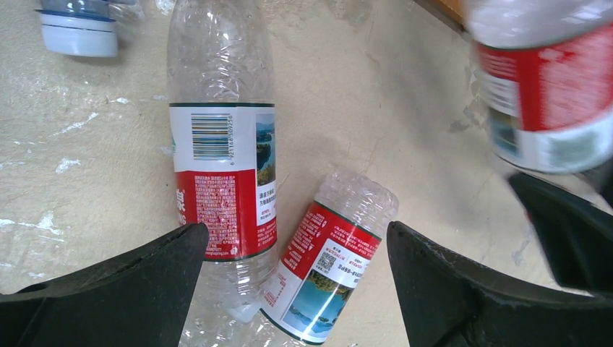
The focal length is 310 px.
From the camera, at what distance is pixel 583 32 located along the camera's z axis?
12.8 cm

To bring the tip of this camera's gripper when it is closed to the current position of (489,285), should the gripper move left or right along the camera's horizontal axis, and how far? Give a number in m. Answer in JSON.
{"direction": "right", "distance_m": 0.050}

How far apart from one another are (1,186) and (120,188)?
2.29 inches

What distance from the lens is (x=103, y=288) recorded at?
7.5 cm

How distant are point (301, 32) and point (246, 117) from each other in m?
0.107

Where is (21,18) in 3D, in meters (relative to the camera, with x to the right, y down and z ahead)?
(-0.157, -0.086, 0.167)

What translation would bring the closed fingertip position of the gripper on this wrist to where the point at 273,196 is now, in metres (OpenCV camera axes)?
(-0.016, -0.012, 0.045)

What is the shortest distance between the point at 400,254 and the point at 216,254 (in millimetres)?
108

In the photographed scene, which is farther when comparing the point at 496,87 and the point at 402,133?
the point at 402,133

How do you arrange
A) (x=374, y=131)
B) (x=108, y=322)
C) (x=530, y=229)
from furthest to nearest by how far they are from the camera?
(x=530, y=229), (x=374, y=131), (x=108, y=322)

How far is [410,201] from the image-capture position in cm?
32.6

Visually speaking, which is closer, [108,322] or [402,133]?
[108,322]

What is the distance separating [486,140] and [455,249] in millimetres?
136

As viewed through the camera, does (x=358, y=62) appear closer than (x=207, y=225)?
No

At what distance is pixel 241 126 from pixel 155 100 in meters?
0.075

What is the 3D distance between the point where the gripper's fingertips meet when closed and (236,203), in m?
0.046

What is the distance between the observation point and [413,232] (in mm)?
125

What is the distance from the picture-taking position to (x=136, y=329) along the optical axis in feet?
0.293

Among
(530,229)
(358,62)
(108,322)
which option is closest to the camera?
(108,322)

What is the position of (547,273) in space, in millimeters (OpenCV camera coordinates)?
(383, 157, 498)

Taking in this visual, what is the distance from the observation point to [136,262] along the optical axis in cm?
9.2

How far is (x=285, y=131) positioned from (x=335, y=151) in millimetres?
50

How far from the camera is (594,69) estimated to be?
0.441 ft

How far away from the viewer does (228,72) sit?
17.8 centimetres

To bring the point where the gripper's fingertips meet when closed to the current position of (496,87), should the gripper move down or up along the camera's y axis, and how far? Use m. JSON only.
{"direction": "up", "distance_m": 0.070}

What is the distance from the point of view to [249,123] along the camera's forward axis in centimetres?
17.2

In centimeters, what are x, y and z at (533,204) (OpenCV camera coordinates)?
(15.0, 1.9, 20.9)
